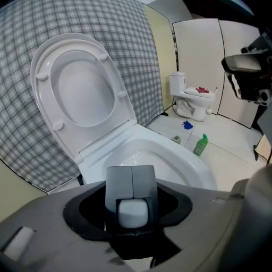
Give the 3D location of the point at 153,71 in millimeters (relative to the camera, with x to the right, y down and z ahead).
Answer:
(234, -770, 814)

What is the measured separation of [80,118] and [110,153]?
0.204m

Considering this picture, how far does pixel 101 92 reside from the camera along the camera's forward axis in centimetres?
32.4

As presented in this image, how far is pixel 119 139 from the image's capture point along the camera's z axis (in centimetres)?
36.4

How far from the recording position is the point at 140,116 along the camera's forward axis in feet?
3.054

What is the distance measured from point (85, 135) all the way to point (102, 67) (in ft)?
0.965

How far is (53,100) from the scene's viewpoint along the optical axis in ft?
0.547

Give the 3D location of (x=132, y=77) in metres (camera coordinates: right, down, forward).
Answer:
(-0.023, -0.543, 0.646)

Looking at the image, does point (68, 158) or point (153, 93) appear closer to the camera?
point (68, 158)

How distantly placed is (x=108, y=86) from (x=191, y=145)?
0.919m

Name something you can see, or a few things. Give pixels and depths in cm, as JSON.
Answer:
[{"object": "bowl", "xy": [186, 160], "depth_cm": 24.6}]

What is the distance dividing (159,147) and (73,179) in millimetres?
888

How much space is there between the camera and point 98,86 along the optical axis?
306 millimetres

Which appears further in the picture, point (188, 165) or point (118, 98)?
point (118, 98)

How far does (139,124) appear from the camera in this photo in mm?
964

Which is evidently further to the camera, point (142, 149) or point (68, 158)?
point (68, 158)

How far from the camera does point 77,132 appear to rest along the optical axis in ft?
0.845

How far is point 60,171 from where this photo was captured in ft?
1.549
